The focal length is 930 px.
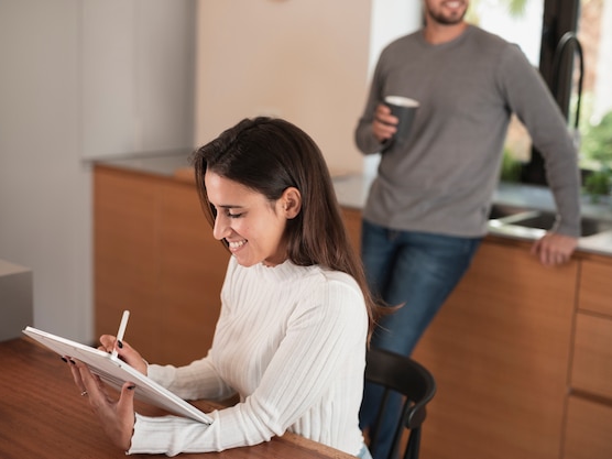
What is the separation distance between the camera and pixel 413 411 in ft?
5.18

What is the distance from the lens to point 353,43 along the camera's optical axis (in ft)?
10.2

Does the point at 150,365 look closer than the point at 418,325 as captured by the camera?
Yes

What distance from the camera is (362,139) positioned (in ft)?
8.06

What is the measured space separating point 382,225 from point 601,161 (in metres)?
0.97

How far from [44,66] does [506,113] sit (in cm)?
166

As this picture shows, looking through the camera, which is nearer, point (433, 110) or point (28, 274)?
point (28, 274)

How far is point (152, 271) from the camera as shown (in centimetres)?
328

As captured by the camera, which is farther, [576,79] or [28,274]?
[576,79]

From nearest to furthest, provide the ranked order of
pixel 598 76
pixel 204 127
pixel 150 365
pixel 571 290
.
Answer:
pixel 150 365
pixel 571 290
pixel 598 76
pixel 204 127

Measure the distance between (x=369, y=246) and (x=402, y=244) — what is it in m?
0.10

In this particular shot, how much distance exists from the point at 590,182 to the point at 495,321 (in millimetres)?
684

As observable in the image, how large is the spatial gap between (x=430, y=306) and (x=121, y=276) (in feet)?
4.61

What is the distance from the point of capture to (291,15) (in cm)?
329

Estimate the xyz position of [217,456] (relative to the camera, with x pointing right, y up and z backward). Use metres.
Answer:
(-0.13, -0.33, -1.34)

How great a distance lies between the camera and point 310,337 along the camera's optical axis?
1398 millimetres

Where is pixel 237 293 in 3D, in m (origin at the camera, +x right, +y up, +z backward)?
(-0.12, -0.11, -1.63)

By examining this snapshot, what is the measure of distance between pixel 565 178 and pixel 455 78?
0.37 m

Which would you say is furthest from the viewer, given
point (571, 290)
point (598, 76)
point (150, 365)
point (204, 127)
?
point (204, 127)

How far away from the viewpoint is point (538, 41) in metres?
3.08

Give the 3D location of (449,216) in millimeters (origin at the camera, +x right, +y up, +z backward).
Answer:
(362, 33, -2333)

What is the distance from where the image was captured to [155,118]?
141 inches

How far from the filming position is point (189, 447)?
1.33m
